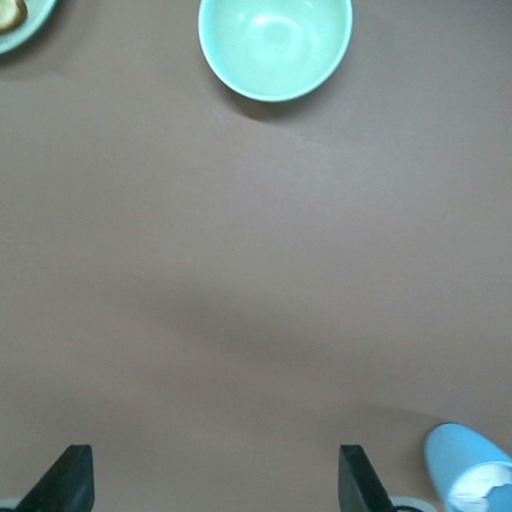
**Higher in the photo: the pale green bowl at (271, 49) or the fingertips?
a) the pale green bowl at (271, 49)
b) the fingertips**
a) the pale green bowl at (271, 49)

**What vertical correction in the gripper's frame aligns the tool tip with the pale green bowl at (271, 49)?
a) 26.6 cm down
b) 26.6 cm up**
b) 26.6 cm up

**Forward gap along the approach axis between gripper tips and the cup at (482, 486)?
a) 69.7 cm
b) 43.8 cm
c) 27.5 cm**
c) 27.5 cm

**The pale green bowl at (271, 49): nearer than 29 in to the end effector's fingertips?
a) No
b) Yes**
b) Yes

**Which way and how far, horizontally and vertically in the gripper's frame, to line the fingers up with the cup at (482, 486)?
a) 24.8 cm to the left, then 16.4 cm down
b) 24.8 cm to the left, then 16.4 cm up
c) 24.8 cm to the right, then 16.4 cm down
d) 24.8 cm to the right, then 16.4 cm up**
c) 24.8 cm to the right, then 16.4 cm down

